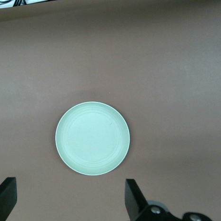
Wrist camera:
Say how far the tool tip is from the green plate near <92, 138>.
41.6 centimeters
